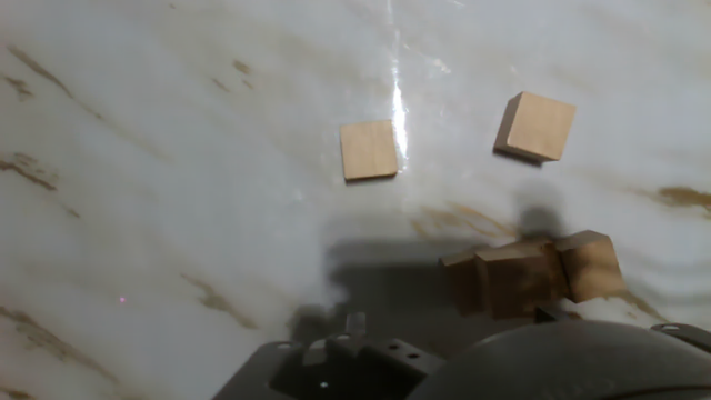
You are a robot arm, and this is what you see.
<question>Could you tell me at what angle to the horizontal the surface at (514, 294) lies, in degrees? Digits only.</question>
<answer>16</answer>
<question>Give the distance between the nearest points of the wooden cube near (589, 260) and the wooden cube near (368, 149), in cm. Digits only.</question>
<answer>10</answer>
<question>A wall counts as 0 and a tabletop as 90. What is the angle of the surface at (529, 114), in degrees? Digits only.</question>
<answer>89</answer>
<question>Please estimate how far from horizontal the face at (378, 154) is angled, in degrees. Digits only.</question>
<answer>3</answer>
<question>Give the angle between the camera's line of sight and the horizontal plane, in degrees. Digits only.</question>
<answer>87</answer>
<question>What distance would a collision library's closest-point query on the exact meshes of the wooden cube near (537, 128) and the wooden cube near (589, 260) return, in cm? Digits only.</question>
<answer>4</answer>
